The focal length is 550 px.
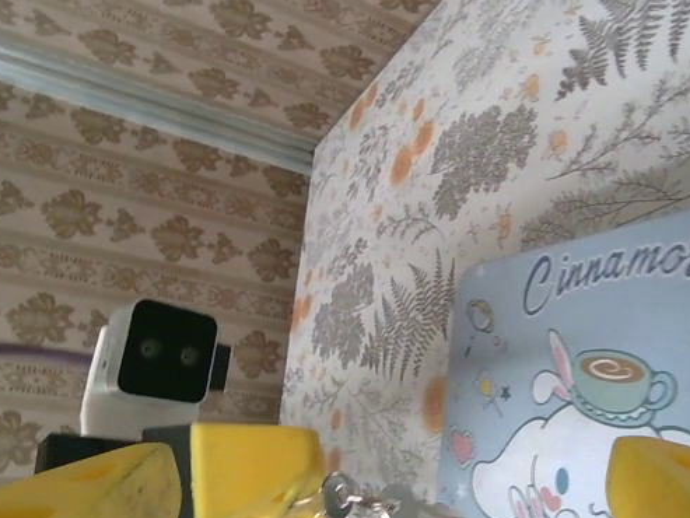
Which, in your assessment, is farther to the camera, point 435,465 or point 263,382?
point 263,382

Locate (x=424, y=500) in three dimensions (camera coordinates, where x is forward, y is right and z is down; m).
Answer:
(0.368, 0.054, 0.164)

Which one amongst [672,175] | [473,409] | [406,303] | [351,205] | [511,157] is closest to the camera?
[473,409]

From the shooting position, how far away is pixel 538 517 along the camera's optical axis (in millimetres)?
178

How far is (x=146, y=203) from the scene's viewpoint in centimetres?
78.1

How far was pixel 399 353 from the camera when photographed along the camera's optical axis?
1.454ft

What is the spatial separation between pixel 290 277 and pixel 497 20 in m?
0.514

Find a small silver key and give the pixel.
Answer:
(403, 510)

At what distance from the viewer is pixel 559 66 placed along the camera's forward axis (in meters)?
0.336

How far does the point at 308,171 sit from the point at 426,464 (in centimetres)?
59.5

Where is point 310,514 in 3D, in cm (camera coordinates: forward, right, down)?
(17.3, -1.1, 8.0)

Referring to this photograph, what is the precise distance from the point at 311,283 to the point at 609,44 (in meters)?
0.460

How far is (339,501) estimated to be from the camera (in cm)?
15.8

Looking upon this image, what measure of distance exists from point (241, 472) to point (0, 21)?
748 mm

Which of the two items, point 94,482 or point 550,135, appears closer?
point 94,482

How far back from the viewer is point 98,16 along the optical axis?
0.666m

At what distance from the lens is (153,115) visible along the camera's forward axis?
80.1 cm

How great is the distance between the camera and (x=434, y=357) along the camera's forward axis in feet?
1.295
